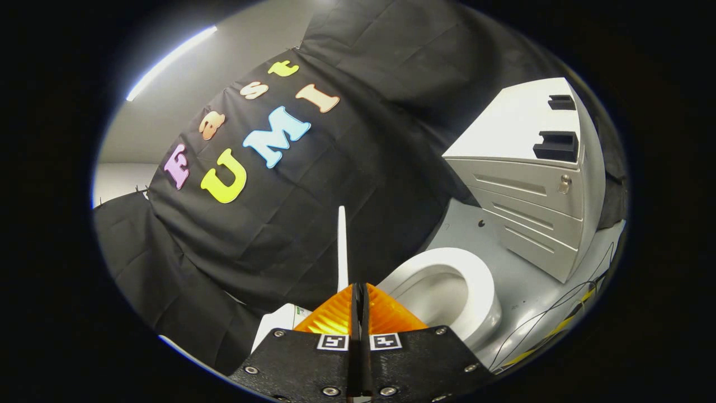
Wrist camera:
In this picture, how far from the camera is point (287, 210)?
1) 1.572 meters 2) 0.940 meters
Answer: 2)
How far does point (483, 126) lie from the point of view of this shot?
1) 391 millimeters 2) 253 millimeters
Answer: 1)
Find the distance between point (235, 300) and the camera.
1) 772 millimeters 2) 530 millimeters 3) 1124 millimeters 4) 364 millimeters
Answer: 1)
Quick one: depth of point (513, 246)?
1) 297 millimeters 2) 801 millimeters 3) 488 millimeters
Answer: 3)
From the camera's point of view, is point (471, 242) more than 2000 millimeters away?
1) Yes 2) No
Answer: 2)
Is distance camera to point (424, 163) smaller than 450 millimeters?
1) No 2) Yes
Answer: 1)
